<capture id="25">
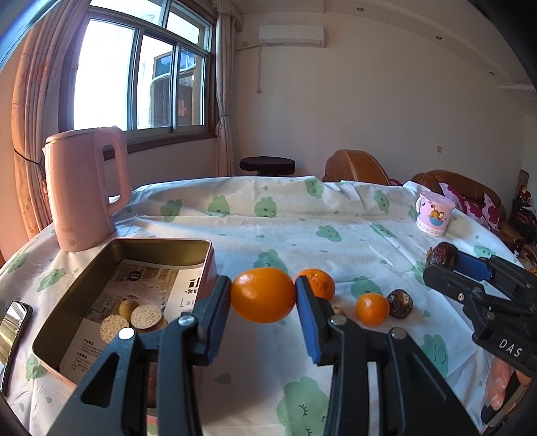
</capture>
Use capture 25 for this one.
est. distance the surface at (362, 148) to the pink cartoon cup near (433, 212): 220.6 centimetres
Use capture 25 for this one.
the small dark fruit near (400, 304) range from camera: 17.7 centimetres
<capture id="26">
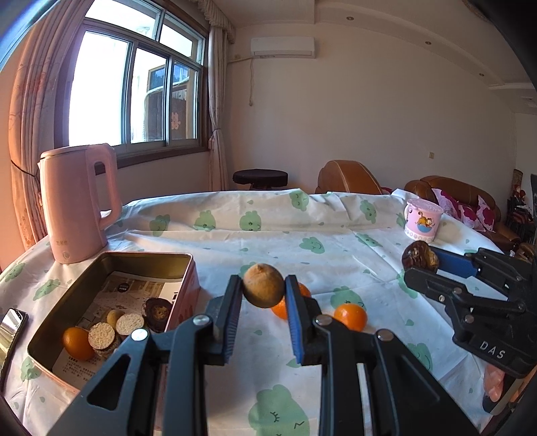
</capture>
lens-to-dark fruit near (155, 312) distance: 17.3 centimetres
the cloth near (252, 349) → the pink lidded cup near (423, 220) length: 43.8 centimetres
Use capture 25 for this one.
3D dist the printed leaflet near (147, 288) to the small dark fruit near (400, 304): 29.2 centimetres
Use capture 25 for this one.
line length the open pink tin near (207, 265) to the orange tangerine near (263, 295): 11.0 centimetres
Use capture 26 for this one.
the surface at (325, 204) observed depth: 44.1 centimetres
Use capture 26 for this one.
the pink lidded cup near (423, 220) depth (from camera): 35.9 centimetres
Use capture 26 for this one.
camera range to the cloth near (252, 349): 17.0 centimetres
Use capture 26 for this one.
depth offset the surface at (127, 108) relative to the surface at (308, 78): -93.8 centimetres
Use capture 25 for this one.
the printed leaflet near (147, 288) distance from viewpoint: 21.3 centimetres
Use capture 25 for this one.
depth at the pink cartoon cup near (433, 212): 34.4 centimetres
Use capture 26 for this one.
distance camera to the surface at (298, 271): 28.8 centimetres
